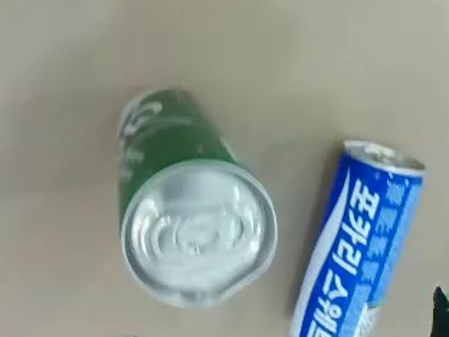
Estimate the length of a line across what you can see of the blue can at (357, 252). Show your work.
Actual size ≈ 5.1 cm
Edge pixels: (316, 241), (396, 264)
Apparent size = √((396 − 316)² + (264 − 241)²) = 83 px
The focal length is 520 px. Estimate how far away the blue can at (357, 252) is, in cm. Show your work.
Distance from the camera = focal length × actual size / apparent size = 520 × 5.1 / 83 = 32.0 cm
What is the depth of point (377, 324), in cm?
38.7
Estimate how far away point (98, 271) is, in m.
0.310
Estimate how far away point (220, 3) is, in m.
0.273
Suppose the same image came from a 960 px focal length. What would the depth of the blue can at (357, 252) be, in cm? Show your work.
Distance from the camera = focal length × actual size / apparent size = 960 × 5.1 / 83 = 59.0 cm
